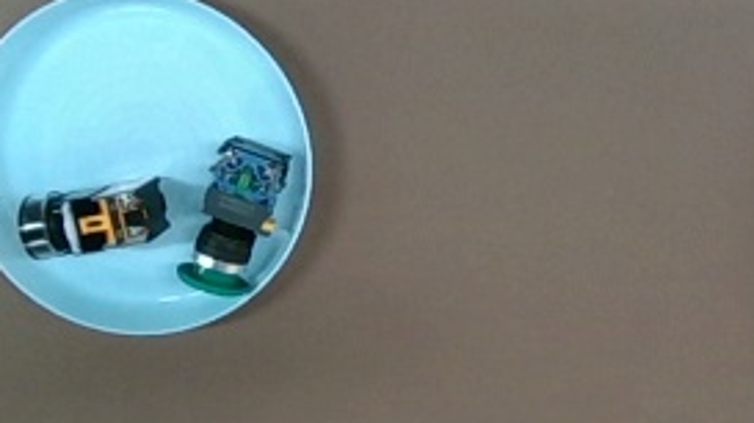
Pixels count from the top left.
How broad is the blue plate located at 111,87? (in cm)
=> 18.5 cm
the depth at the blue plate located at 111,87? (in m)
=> 0.566 m
